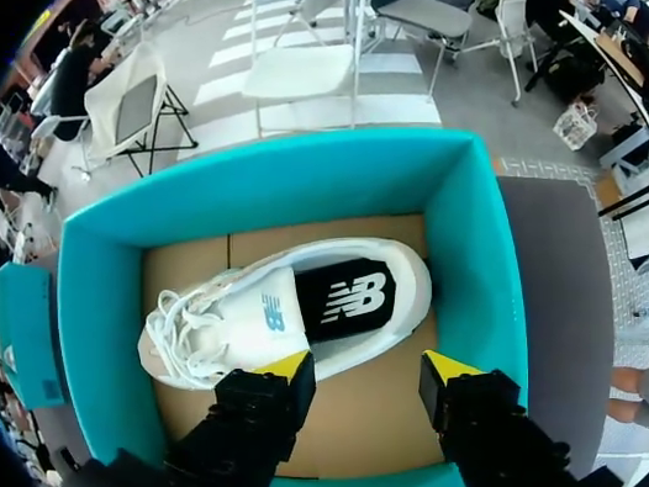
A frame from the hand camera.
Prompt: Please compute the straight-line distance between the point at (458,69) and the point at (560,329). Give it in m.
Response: Around 1.746 metres.

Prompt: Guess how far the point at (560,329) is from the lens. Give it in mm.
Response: Around 209 millimetres.

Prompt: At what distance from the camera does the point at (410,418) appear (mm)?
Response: Around 211 millimetres.

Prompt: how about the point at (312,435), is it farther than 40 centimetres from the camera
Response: No.

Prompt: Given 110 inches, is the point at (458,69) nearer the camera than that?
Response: Yes.

